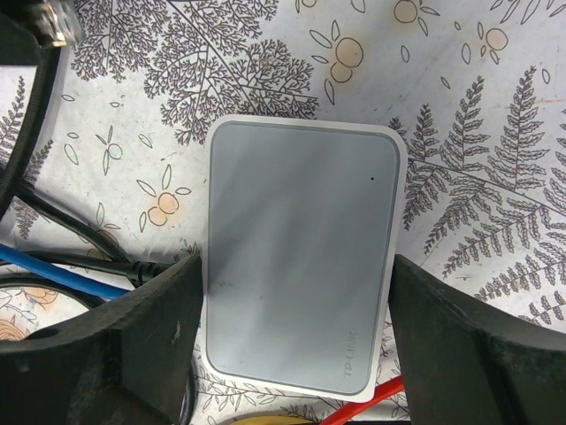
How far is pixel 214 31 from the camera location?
14.9cm

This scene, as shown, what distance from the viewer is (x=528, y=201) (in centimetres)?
14.2

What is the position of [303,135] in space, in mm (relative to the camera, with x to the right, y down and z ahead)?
(7, -25, 128)

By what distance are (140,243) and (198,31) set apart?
92 mm

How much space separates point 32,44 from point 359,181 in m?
0.108

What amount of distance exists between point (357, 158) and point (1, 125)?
15.8cm

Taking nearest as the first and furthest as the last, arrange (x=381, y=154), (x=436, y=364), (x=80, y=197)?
(x=436, y=364), (x=381, y=154), (x=80, y=197)

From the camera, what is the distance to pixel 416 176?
14.7cm

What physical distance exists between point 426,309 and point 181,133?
0.115 meters

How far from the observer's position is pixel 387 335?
0.530ft

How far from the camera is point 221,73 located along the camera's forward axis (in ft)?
0.499

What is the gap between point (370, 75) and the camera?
0.143 metres

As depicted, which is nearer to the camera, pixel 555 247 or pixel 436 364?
pixel 436 364

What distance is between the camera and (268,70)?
0.488ft

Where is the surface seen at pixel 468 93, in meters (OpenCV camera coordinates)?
(0.068, -0.044, 0.138)

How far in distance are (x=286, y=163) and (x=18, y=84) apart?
0.415 feet

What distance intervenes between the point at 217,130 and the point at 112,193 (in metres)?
0.066

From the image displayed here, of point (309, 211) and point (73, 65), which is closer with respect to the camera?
point (309, 211)

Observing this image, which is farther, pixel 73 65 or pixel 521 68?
pixel 73 65

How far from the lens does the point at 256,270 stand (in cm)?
14.0

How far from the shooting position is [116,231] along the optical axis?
0.569ft

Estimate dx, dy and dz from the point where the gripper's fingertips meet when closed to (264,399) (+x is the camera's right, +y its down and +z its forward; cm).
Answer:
(-1.3, 6.8, 2.9)

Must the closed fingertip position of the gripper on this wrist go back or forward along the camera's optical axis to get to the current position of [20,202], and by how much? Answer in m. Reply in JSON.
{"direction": "forward", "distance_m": 0.029}

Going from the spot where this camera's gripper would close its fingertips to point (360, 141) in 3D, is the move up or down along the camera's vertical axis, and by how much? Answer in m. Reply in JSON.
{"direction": "up", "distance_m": 0.043}

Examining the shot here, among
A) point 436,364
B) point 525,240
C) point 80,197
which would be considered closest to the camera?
point 436,364

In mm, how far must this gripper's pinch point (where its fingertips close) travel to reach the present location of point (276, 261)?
13

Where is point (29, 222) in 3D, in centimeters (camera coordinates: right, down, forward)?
(-11.7, 0.5, 18.0)
